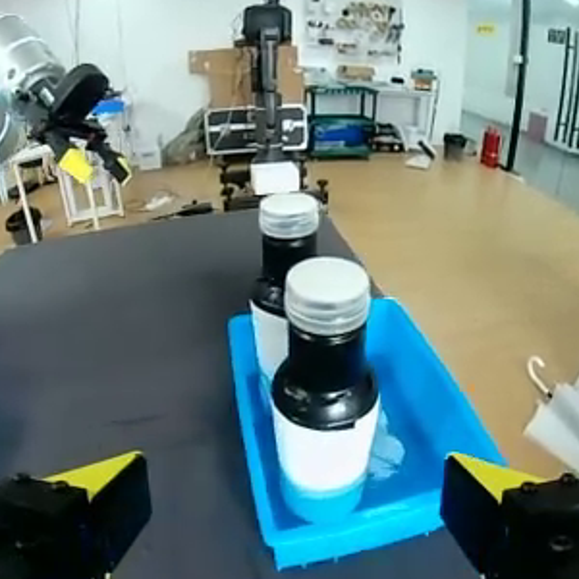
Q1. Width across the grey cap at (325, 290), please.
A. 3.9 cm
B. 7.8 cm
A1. A. 3.9 cm

